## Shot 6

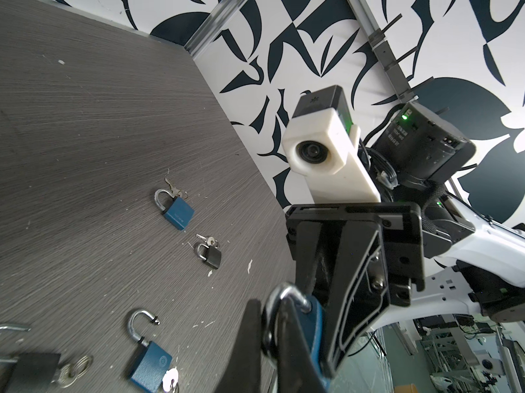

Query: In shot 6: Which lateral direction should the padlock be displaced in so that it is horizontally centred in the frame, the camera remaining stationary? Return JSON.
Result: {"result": "right"}
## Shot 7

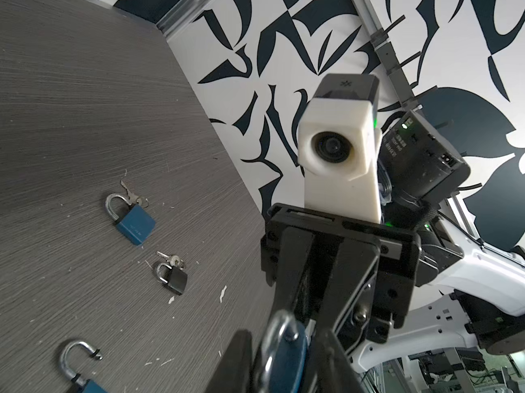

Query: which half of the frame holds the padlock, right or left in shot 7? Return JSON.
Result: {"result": "left"}
